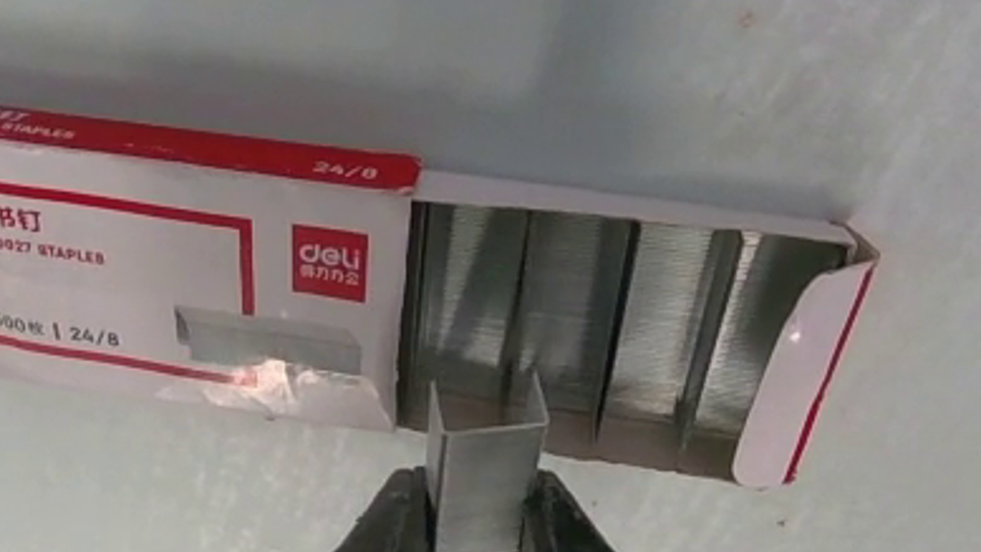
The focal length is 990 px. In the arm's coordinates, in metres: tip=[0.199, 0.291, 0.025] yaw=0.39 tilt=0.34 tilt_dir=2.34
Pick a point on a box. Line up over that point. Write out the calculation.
Box: pixel (268, 276)
Going straight down, the gripper lands at: (477, 488)
Offset right in the image ≈ -0.027 m
Offset up in the image ≈ 0.037 m
Image right, in the arm's axes = (cos(yaw), sin(yaw)) = (cos(0.39), sin(0.39)) = (0.925, 0.380)
Image up, in the arm's axes = (-sin(yaw), cos(yaw)) = (-0.380, 0.925)
Move = offset right × image right + offset up × image up = -0.027 × (0.925, 0.380) + 0.037 × (-0.380, 0.925) = (-0.039, 0.024) m
New position = tip + move = (0.199, 0.291) + (-0.039, 0.024) = (0.160, 0.315) m
Length of the move = √((-0.039)² + 0.024²) = 0.046 m
Lined up before the move (within 0.02 m)? 0.046 ≥ 0.02, so no
